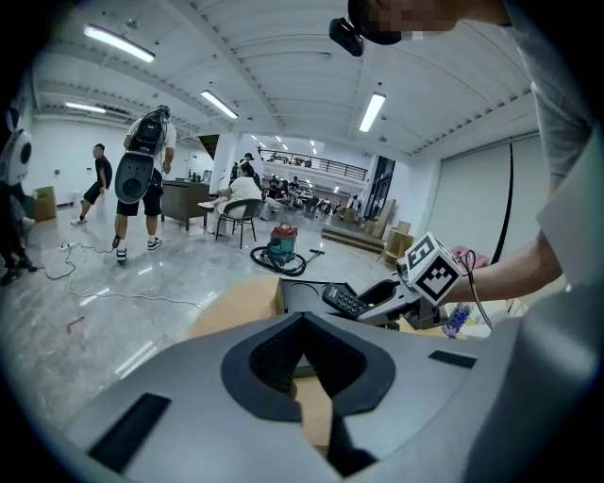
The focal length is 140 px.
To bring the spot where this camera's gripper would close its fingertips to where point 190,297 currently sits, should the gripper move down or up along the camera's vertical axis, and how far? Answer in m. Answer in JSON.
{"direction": "down", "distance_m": 0.331}

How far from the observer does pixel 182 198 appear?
1.762m

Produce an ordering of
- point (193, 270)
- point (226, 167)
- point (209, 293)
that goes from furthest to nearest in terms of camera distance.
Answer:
point (226, 167)
point (193, 270)
point (209, 293)

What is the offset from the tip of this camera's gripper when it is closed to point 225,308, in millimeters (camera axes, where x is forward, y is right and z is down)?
(232, -213, 124)

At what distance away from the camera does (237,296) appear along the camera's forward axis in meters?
0.400

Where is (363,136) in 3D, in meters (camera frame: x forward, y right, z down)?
(2.973, 1.618, -2.759)

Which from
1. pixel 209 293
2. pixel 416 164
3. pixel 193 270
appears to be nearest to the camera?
pixel 209 293

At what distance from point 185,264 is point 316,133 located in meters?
4.206

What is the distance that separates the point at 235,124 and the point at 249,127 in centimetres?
50.0

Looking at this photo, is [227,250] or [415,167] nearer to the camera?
[227,250]

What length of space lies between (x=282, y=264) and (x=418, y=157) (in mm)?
4197

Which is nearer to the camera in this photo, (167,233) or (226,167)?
(167,233)

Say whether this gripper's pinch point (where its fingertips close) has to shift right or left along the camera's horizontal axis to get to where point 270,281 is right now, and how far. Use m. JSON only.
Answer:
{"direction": "left", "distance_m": 0.122}

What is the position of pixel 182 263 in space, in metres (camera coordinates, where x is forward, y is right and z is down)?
(1.149, -1.145, 0.194)

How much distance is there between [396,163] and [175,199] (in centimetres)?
604.7

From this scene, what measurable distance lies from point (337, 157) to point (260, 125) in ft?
9.219

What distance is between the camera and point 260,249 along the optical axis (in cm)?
192.3

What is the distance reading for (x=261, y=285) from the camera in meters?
0.487

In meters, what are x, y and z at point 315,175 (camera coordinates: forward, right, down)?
(5.002, 0.561, -2.531)

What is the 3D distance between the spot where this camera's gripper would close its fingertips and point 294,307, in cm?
24.3

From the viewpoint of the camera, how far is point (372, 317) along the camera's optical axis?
21.7cm

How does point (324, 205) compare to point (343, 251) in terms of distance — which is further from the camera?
point (324, 205)

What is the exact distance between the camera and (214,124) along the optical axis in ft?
10.860

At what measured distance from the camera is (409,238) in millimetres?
2228

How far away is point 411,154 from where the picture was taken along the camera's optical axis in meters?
2.922

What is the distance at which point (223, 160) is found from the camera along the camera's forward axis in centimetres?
407.3

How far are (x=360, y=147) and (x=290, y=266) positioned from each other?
3.706 metres
